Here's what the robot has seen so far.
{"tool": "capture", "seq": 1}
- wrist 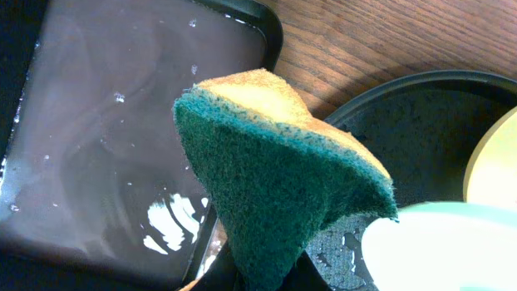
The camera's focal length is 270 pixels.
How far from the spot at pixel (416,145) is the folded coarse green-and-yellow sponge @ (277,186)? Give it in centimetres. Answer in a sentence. The vector from the folded coarse green-and-yellow sponge @ (277,186) to the spot at pixel (416,145) has a length of 24.2 cm.
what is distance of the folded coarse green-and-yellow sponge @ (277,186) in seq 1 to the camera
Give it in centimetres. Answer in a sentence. The distance from the camera to the folded coarse green-and-yellow sponge @ (277,186) in seq 1 comes out to 5.9 cm.
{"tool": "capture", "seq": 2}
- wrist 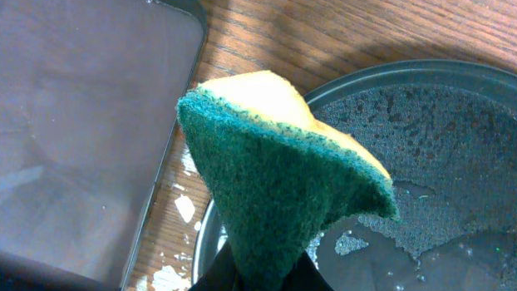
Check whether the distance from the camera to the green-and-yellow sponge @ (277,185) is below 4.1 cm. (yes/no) no
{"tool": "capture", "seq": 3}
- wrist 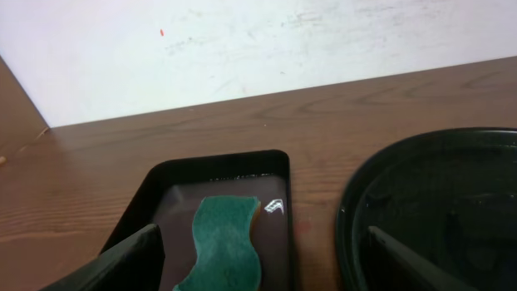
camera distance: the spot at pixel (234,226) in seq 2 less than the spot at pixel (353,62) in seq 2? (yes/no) yes
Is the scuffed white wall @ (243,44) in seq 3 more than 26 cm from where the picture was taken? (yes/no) yes
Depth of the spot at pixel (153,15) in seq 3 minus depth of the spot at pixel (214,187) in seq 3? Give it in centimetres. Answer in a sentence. The spot at pixel (153,15) in seq 3 sits deeper in the scene than the spot at pixel (214,187) in seq 3, by 14.4 cm.
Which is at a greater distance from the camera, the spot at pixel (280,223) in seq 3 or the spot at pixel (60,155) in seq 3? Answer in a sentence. Measured from the camera, the farther of the spot at pixel (280,223) in seq 3 and the spot at pixel (60,155) in seq 3 is the spot at pixel (60,155) in seq 3.
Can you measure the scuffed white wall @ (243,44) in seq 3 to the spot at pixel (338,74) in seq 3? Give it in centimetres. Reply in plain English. Straight-line distance, the scuffed white wall @ (243,44) in seq 3 to the spot at pixel (338,74) in seq 3: 21.2 cm.
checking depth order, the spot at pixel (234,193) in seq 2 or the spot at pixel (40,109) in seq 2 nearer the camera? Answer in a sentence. Depth-wise, of the spot at pixel (234,193) in seq 2 and the spot at pixel (40,109) in seq 2, the nearer is the spot at pixel (234,193) in seq 2.
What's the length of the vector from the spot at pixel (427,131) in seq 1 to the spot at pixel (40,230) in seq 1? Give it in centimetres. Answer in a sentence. The 3D distance between the spot at pixel (427,131) in seq 1 and the spot at pixel (40,230) in seq 1 comes to 36.3 cm.
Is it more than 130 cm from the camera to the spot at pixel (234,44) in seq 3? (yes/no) no
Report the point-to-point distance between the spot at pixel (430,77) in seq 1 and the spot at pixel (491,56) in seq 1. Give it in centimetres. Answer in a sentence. From the spot at pixel (430,77) in seq 1 to the spot at pixel (491,56) in seq 1 it is 8.2 cm.
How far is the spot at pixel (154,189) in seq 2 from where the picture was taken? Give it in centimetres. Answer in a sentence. The distance between the lens and the spot at pixel (154,189) in seq 2 is 22.3 cm.
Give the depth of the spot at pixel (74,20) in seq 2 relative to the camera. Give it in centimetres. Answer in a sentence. The depth of the spot at pixel (74,20) in seq 2 is 20.2 cm.
